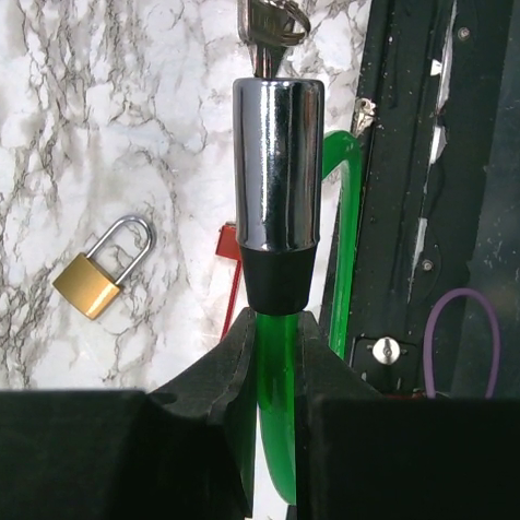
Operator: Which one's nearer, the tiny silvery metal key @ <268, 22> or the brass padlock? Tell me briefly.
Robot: The closer one is the tiny silvery metal key.
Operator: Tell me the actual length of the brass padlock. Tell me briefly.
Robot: Approximately 11.4 centimeters.
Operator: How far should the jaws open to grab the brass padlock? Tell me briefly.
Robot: roughly 4.6 centimeters
